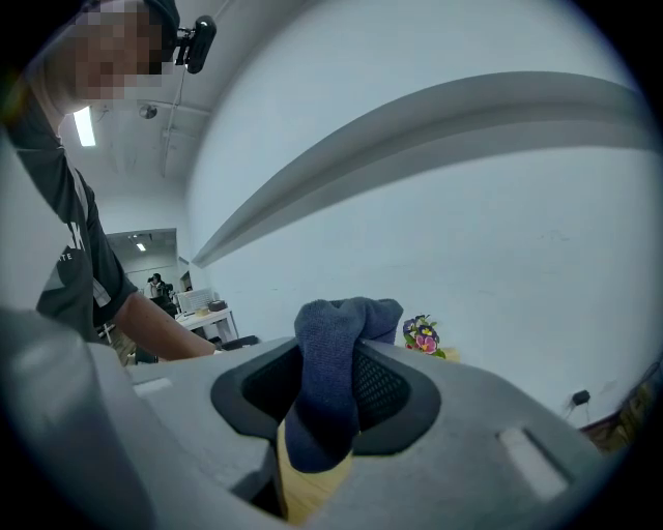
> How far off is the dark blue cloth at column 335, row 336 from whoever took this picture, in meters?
0.090 m.
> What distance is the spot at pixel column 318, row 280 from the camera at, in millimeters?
704 mm.
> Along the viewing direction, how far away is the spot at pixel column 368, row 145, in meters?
0.464 m.
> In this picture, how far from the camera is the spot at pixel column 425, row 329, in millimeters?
389 mm.
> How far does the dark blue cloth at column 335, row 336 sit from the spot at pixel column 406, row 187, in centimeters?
50.2 cm.
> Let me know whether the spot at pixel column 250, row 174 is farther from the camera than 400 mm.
Yes.
